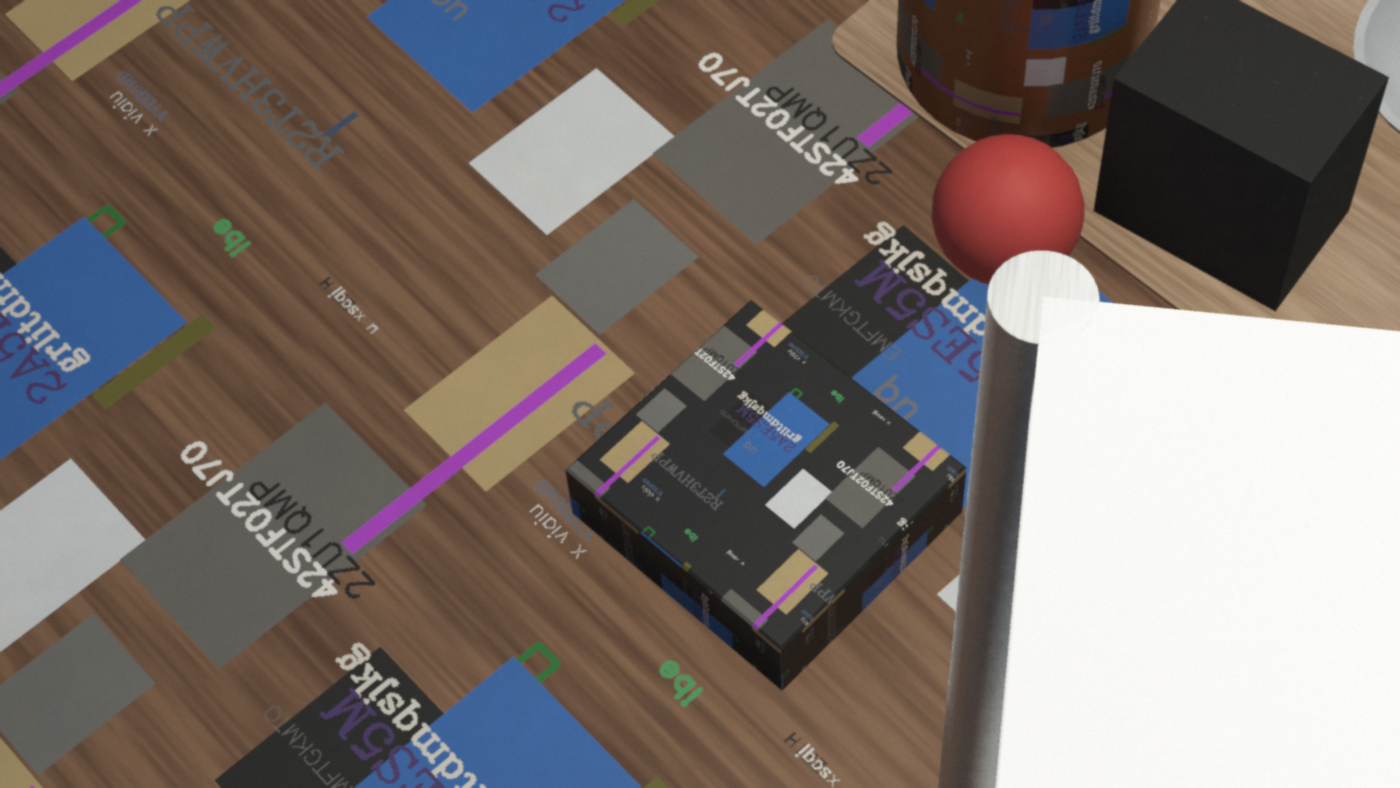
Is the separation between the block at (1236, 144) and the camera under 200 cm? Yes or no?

Yes.

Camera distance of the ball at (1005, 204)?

77 cm.

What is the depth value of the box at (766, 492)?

75 cm.

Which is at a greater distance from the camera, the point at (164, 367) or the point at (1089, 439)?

The point at (164, 367).

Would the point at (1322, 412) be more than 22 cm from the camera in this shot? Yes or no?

Yes.

